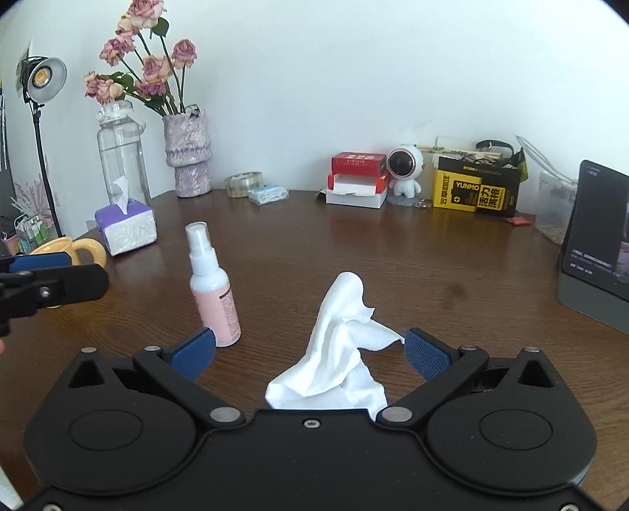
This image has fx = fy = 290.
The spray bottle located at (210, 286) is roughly 1.3 inches across.
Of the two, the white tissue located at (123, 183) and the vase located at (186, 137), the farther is the vase.
